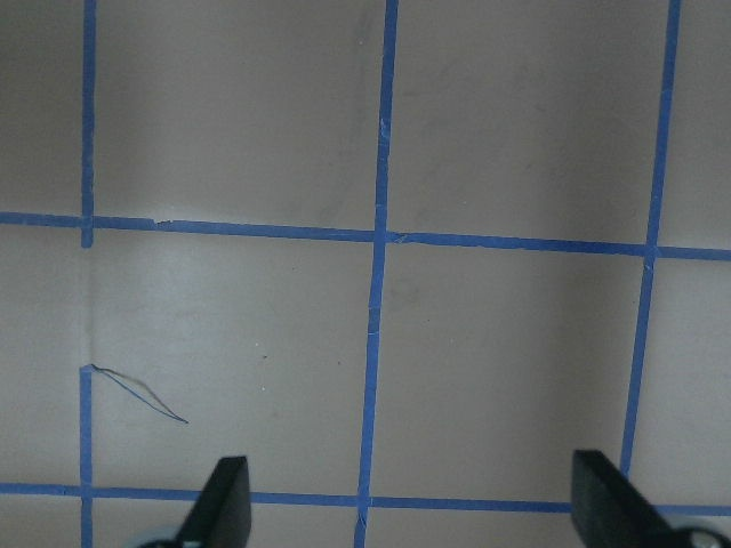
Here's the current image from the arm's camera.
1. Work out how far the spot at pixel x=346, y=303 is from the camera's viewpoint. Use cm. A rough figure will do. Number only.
46
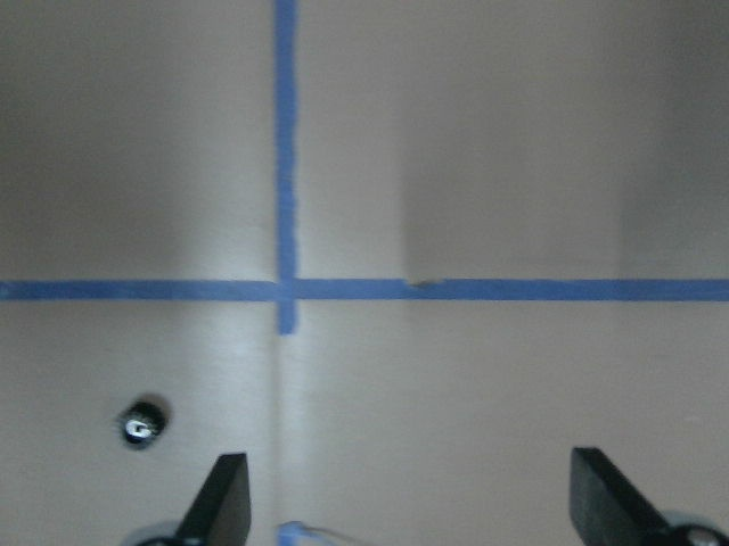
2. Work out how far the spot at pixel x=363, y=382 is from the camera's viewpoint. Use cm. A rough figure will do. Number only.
26
